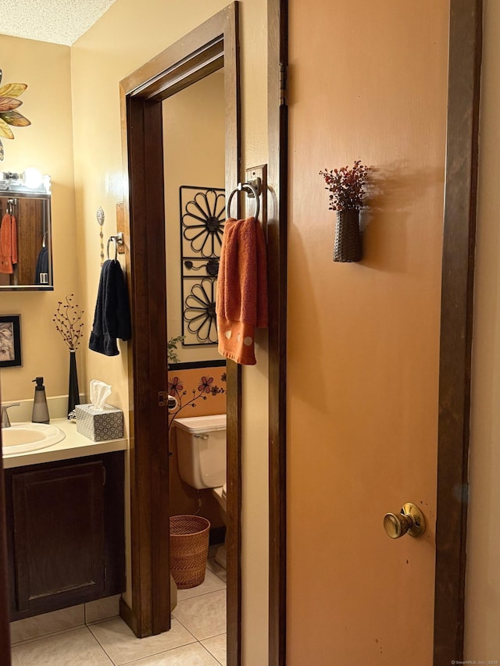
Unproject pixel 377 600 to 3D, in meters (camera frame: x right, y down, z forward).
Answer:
(0.28, 0.58, 1.39)

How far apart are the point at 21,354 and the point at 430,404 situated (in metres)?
2.32

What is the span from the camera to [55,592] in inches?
104

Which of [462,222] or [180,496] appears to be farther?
[180,496]

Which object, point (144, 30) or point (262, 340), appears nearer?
point (262, 340)

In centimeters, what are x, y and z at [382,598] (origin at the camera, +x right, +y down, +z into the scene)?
(29, 58, 138)

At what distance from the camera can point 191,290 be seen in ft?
11.3

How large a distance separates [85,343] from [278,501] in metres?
1.77

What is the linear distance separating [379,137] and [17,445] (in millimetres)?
2131

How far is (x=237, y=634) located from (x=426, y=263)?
1.31 metres

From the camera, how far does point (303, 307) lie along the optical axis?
5.23ft

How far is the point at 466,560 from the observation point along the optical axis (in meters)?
1.17

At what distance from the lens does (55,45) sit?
9.96 ft

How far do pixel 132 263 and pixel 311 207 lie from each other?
47.5 inches

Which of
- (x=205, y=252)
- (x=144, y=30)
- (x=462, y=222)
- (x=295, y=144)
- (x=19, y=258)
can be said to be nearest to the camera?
(x=462, y=222)

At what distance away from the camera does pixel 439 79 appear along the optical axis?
3.86 ft

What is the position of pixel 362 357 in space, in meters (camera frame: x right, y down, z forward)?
(0.25, 0.06, 1.40)

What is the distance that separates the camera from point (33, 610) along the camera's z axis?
2.62 metres

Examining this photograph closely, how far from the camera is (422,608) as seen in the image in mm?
1273

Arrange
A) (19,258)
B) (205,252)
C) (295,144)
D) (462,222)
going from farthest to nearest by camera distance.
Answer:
1. (205,252)
2. (19,258)
3. (295,144)
4. (462,222)

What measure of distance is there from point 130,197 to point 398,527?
176 centimetres

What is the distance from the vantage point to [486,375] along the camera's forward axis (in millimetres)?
1125

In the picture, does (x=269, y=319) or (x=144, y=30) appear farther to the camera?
(x=144, y=30)
